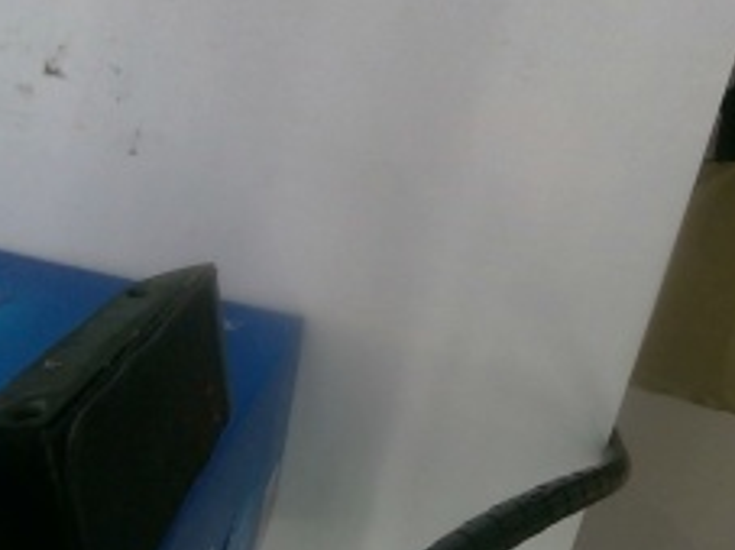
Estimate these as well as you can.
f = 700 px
Query: Checking: how far is the spot at pixel (79, 205) from my camera right now?
[A] 0.294 metres [B] 0.157 metres
Result: A
Query: depth from camera for the spot at pixel (545, 292)
[A] 0.566 metres [B] 0.283 metres
Result: B
Query: What's the distance to the spot at pixel (668, 473) from the camera position?
[A] 0.977 metres [B] 0.482 metres
Result: A
Query: Need depth of the spot at pixel (280, 493) from the camera.
[A] 0.315 metres [B] 0.153 metres [C] 0.074 metres [D] 0.647 metres
Result: A
Query: distance from camera to the spot at pixel (182, 166)?
[A] 0.091 metres [B] 0.286 metres [C] 0.051 metres [D] 0.161 metres
Result: B
Query: what depth is the spot at pixel (652, 46) at
[A] 0.127 metres [B] 0.257 metres
Result: B
Query: Range to the spot at pixel (137, 108)?
[A] 0.612 metres [B] 0.283 metres
Result: B
Query: Next, the distance between the spot at pixel (280, 493) and the spot at pixel (545, 292).
[A] 0.238 metres [B] 0.145 metres [C] 0.393 metres [D] 0.647 metres
Result: B
